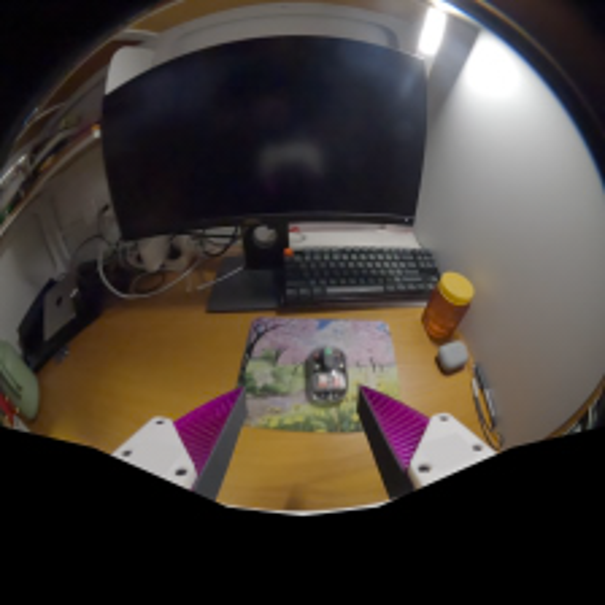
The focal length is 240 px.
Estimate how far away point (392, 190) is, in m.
0.333
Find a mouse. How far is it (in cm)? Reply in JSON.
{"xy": [325, 376], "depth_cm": 33.9}
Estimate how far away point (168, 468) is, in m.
0.061
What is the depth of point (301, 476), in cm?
26.0
